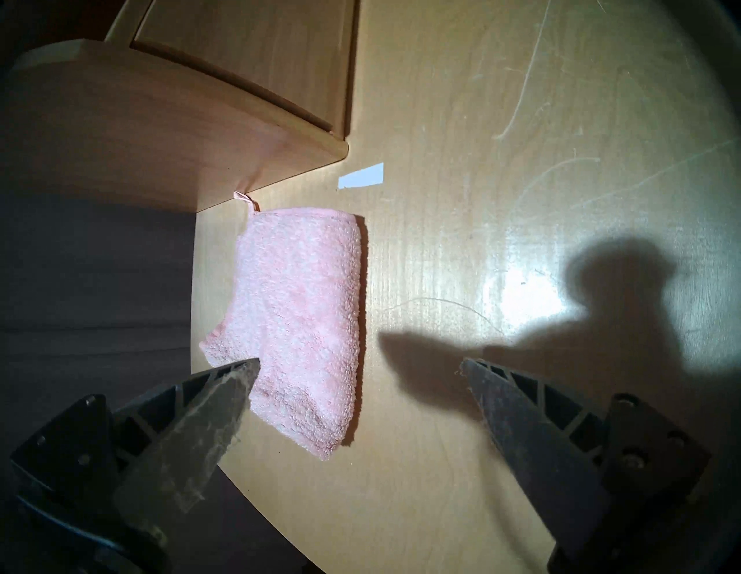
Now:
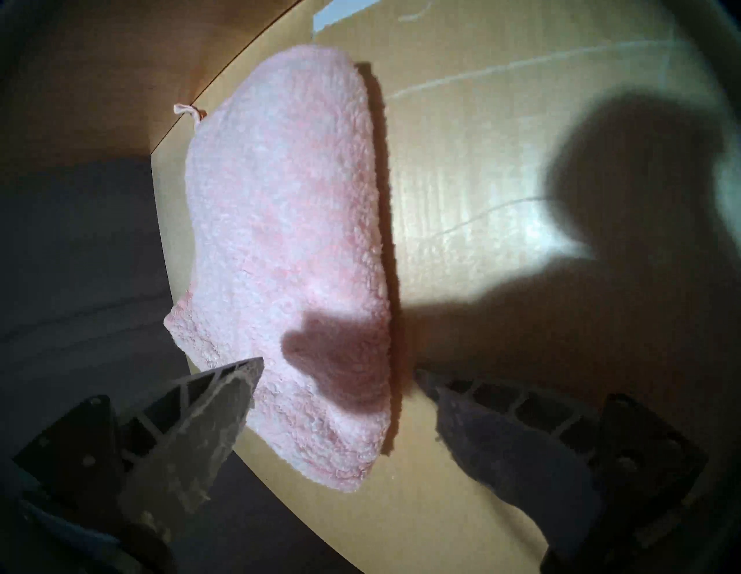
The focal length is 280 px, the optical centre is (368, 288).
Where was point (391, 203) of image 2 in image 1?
[366, 290]
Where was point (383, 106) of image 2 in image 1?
[368, 241]
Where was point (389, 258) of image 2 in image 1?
[362, 318]
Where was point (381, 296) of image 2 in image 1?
[355, 338]
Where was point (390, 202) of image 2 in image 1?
[366, 289]
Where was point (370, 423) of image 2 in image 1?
[340, 412]
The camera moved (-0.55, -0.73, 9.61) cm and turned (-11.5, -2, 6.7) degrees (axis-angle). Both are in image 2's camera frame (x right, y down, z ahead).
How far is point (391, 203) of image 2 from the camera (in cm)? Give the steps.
Match in image 1: (366, 290)
Lens distortion: small
Corrected for the turn = (366, 290) rotated by (11.5, 2, -6.7) degrees = (373, 233)
Parallax in y = 233 − 203 = 30 px
Pixels from centre = 233 − 288 = -55 px
Depth = (focal length × move down − pixels from centre × move ahead) / parallax = (280 × (-0.73) − (-55) × 9.61) / 30 = (-204.4 − (-528.55)) / 30 = 324.15 / 30 = 10.8 cm
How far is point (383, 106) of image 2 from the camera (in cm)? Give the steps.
Match in image 1: (368, 241)
Lens distortion: too large to triangulate
Depth ≈ 10.2 cm
